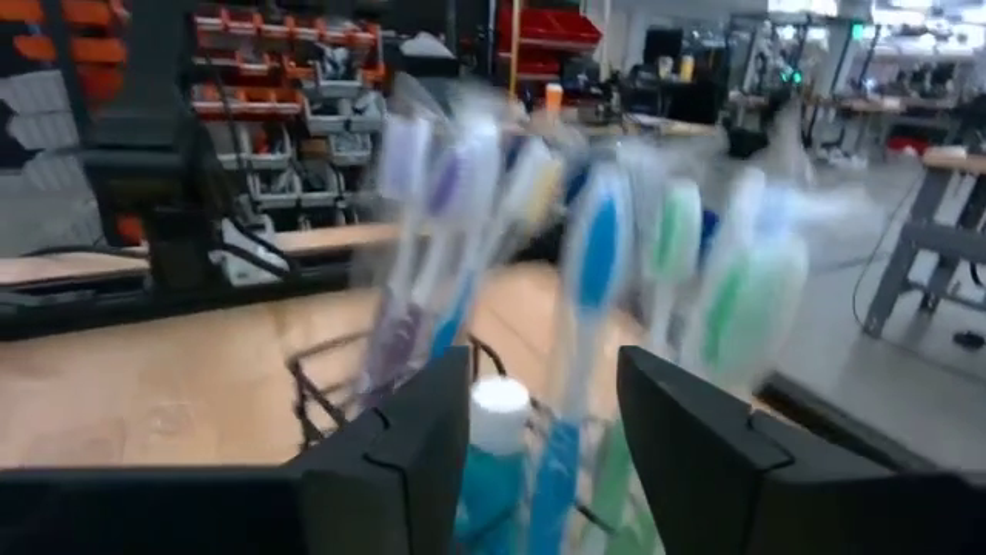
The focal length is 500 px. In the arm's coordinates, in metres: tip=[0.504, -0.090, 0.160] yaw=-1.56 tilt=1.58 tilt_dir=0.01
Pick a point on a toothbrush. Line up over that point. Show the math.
Toothbrush: at (596, 244)
Spot straight below the gripper: below the image
Gap right in the image ≈ 0.010 m
Gap up in the image ≈ 0.002 m
Image right, in the arm's axes = (cos(yaw), sin(yaw)) = (cos(-1.56), sin(-1.56)) = (0.011, -1.000)
Image up, in the arm's axes = (-sin(yaw), cos(yaw)) = (1.000, 0.011)
Move = gap right * image right + gap up * image up = 0.010 * (0.011, -1.000) + 0.002 * (1.000, 0.011) = (0.002, -0.010) m
New position = tip + move = (0.504, -0.090) + (0.002, -0.010) = (0.506, -0.100) m
Length of the move = sqrt(0.002^2 + (-0.010)^2) = 0.010 m
Lined up before the move (within 0.02 m)? 0.010 < 0.02, so yes
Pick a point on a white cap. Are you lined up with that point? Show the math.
White cap: at (498, 398)
Spot straight below the gripper: below the image
Gap right in the image ≈ -0.008 m
Gap up in the image ≈ 0.060 m
Image right, in the arm's axes = (cos(yaw), sin(yaw)) = (cos(-1.56), sin(-1.56)) = (0.011, -1.000)
Image up, in the arm's axes = (-sin(yaw), cos(yaw)) = (1.000, 0.011)
Move = gap right * image right + gap up * image up = -0.008 * (0.011, -1.000) + 0.060 * (1.000, 0.011) = (0.060, 0.009) m
New position = tip + move = (0.504, -0.090) + (0.060, 0.009) = (0.564, -0.081) m
Length of the move = sqrt(0.060^2 + 0.009^2) = 0.061 m
Lined up (within 0.02 m)? 0.061 >= 0.02, so no
